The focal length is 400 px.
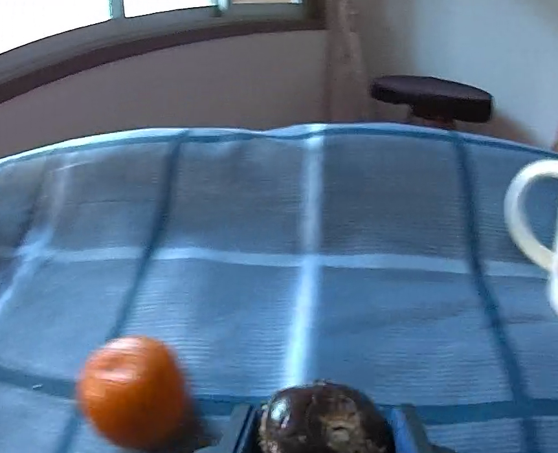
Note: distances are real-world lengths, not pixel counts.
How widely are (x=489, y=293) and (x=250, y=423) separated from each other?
168 mm

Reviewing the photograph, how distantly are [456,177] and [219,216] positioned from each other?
16.0cm

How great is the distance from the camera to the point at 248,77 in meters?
1.771

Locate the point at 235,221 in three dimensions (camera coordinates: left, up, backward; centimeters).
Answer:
(2.9, 0.4, -26.0)

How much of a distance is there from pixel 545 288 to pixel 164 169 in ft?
0.901

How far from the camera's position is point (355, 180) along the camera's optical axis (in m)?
0.257

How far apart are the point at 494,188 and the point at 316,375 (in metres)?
0.179

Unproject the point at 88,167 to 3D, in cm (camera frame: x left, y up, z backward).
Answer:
(15.7, 5.5, -30.0)

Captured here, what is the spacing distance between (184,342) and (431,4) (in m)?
2.422

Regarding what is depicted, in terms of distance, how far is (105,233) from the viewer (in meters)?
0.268

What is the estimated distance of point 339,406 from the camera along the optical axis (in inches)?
4.07

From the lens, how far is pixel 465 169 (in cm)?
24.9

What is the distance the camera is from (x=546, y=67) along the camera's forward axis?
1.695m

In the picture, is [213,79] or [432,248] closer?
[432,248]

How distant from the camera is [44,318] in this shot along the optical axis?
0.209 m

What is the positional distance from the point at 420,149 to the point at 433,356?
149 mm

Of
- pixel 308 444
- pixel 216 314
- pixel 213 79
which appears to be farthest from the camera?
pixel 213 79

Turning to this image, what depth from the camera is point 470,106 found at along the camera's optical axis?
1.662 meters

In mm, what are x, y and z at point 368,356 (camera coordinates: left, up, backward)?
(-41, -59, -171)

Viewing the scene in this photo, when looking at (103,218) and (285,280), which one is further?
(103,218)

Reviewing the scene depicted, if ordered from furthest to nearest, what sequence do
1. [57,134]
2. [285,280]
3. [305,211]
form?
[57,134] > [305,211] > [285,280]

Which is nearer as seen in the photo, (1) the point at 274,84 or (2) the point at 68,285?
(2) the point at 68,285

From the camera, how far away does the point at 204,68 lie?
1.563 m
